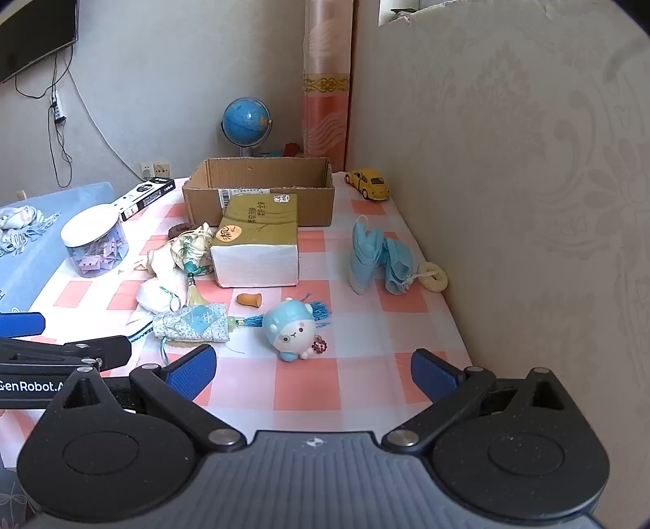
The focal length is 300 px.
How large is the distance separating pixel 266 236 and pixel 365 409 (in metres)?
0.201

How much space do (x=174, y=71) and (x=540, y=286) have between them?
1513mm

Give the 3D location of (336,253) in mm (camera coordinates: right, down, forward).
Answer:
(27, -34, 402)

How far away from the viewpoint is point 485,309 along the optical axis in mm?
271

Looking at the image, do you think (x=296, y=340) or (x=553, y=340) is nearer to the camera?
(x=553, y=340)

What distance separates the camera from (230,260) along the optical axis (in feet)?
1.048

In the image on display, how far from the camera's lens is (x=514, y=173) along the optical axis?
0.702 ft

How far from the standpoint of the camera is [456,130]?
30.5 cm

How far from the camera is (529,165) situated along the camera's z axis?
0.194 m

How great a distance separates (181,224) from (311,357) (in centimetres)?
30.5

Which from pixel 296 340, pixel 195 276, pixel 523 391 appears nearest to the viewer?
pixel 523 391

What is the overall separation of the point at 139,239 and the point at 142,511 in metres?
0.481

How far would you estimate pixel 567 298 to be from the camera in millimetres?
162

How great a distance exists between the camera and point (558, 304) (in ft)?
0.563

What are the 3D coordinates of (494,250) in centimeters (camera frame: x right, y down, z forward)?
(17.2, -2.8, 25.6)

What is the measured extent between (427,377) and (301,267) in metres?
0.282

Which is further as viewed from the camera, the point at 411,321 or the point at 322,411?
the point at 411,321

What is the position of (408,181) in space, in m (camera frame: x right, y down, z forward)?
(0.152, -0.162, 0.468)

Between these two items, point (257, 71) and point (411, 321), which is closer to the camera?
point (411, 321)

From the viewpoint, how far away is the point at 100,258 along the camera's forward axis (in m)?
0.349

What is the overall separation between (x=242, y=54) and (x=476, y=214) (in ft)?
4.209

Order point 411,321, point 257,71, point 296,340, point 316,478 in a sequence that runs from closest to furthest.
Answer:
point 316,478 → point 296,340 → point 411,321 → point 257,71

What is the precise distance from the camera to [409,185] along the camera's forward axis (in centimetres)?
46.8
